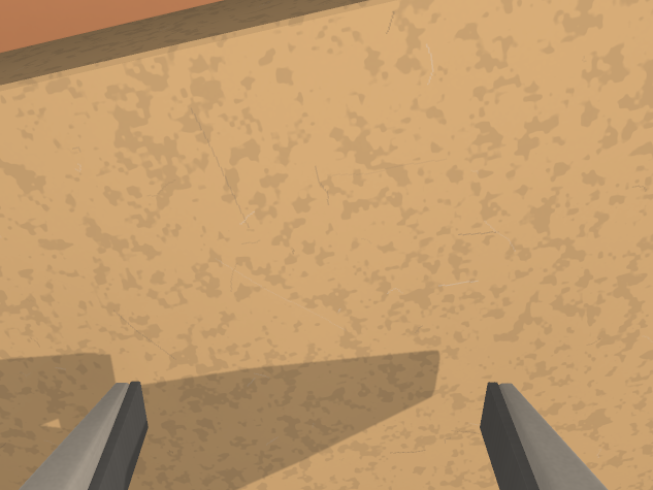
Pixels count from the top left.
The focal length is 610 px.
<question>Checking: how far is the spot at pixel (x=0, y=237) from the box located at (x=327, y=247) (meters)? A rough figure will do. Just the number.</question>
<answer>0.06</answer>
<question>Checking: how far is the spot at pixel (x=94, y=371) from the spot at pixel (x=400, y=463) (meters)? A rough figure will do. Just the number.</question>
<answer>0.07</answer>
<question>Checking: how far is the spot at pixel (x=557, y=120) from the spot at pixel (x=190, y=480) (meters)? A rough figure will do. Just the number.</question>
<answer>0.12</answer>
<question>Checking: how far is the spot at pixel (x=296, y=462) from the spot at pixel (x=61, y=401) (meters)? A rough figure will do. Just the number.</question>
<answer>0.06</answer>
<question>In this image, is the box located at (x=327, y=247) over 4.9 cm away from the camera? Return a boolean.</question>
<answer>True</answer>
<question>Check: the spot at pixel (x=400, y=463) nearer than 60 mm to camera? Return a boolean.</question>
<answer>False</answer>
